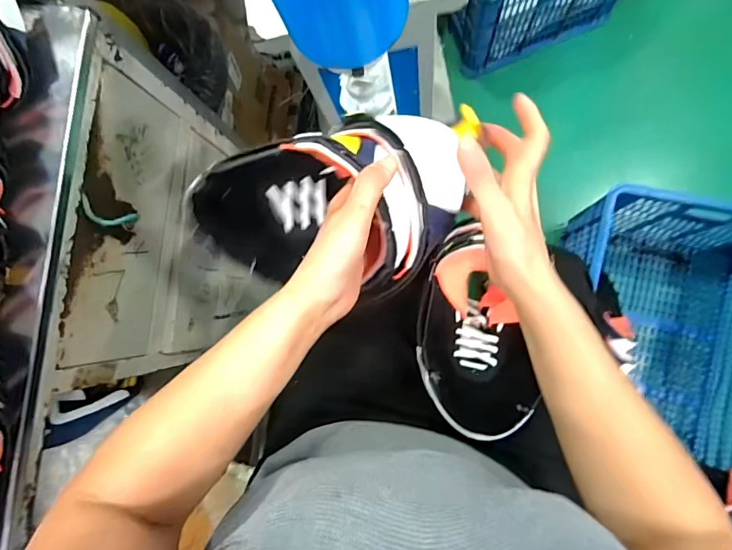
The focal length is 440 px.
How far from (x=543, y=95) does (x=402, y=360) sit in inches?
49.45

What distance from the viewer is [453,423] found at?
0.441 m

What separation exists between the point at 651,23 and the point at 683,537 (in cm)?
141.6

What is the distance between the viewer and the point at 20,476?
0.411 meters

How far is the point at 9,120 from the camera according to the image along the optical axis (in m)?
0.425

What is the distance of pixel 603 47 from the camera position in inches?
51.00

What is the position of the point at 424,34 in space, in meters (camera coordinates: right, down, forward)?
(0.077, -0.316, 0.576)

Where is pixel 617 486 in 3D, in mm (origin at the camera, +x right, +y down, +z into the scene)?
(175, 147, 303)

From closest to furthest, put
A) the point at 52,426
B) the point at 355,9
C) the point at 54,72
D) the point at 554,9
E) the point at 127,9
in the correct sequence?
the point at 355,9 → the point at 54,72 → the point at 52,426 → the point at 127,9 → the point at 554,9

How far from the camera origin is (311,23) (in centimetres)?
30.1

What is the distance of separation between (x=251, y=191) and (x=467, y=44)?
848mm

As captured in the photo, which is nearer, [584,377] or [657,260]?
[584,377]

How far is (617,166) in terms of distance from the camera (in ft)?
5.139

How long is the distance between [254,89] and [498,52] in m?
0.612

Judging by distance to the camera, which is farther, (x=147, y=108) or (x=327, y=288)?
(x=147, y=108)

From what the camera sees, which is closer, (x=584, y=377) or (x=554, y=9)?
(x=584, y=377)

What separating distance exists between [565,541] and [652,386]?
3.351 ft

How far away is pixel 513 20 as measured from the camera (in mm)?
986

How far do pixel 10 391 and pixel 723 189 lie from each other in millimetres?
1994

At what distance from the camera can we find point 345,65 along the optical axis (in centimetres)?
33.7

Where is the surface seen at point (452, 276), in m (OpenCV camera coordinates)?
(0.107, 0.002, 0.541)

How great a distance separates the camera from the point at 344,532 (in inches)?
8.38

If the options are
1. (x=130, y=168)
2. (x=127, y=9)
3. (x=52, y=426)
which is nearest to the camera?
(x=130, y=168)
